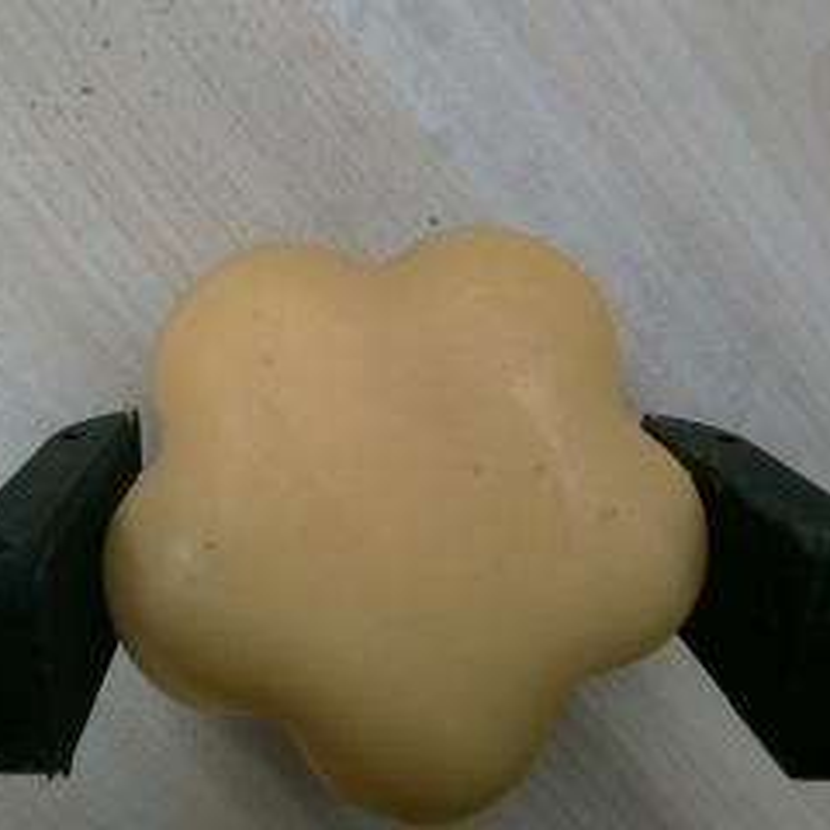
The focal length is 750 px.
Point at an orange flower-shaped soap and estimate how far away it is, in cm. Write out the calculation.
Pixel: (406, 534)
Edge pixels: (183, 696), (599, 301)
Size in pixels = sqrt((599 - 183)**2 + (696 - 301)**2) = 574 px
True size ~ 5.8 cm
Distance from the camera = focal length * true size / size in pixels = 750 * 5.8 / 574 = 7.6 cm
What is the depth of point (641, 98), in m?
0.115
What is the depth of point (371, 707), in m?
0.067
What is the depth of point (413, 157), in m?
0.113
